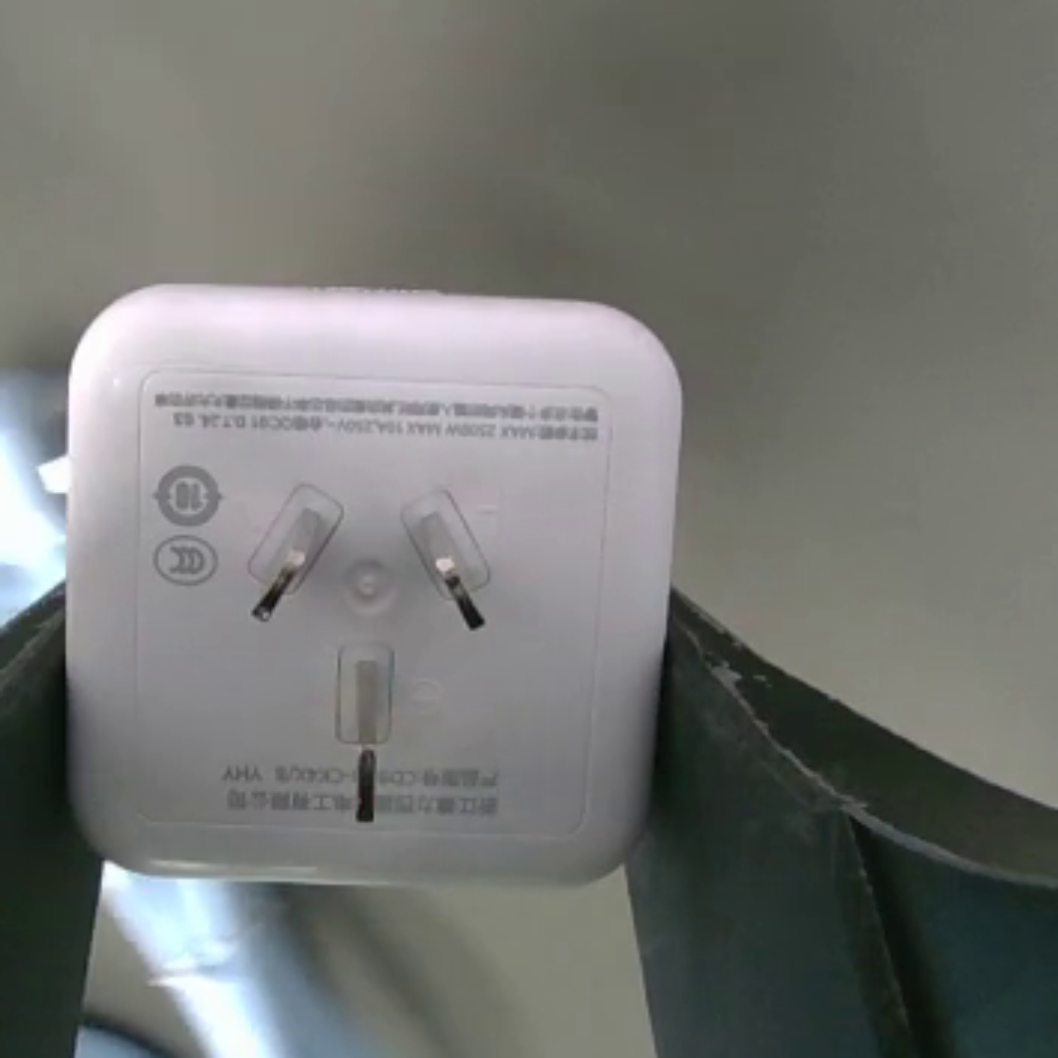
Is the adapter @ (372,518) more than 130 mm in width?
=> no
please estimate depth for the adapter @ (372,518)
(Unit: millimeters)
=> 106 mm
